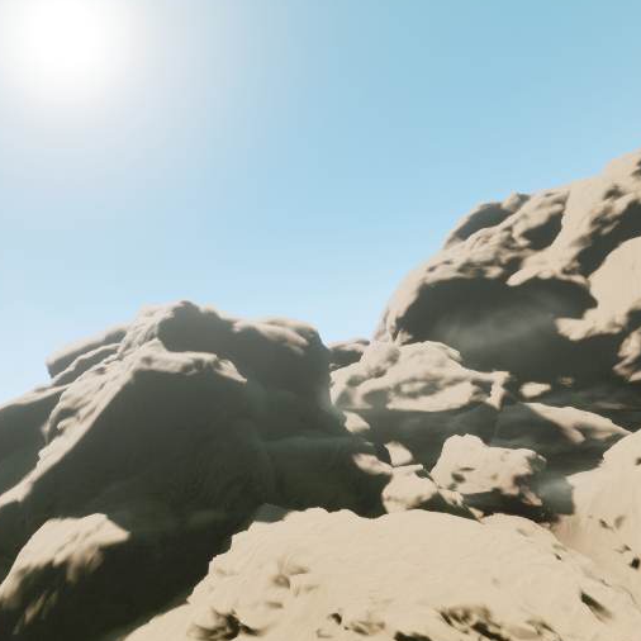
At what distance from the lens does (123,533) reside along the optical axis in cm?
3131

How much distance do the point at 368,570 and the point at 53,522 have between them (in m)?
27.7

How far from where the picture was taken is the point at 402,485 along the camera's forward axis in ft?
147

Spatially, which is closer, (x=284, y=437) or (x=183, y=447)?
(x=183, y=447)

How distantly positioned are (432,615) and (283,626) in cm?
800

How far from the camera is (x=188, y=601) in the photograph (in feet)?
89.6

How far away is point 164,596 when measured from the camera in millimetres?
30850

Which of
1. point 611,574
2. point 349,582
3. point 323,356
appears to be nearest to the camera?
point 349,582

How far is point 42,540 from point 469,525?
3531 cm

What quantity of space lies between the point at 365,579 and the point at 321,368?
4796 centimetres

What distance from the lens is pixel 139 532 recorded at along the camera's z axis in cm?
3235

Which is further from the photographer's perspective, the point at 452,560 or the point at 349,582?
the point at 452,560

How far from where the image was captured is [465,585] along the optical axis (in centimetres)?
2314

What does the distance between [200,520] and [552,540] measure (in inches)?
1359

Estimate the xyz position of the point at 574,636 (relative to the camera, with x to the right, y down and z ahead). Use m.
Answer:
(13.13, 16.54, 20.97)

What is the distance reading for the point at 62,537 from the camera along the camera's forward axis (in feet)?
100

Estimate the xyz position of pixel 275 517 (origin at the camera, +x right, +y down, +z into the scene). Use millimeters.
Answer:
(-3977, 17351, 34606)

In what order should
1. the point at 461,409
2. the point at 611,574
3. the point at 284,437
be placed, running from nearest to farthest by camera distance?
the point at 611,574
the point at 284,437
the point at 461,409

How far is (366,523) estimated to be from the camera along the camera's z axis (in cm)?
3377

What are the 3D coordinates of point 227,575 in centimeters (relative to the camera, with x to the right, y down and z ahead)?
(-630, 1730, 2647)

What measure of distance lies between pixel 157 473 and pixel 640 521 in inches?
1974

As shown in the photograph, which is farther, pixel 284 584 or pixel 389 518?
pixel 389 518

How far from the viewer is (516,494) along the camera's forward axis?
5446cm
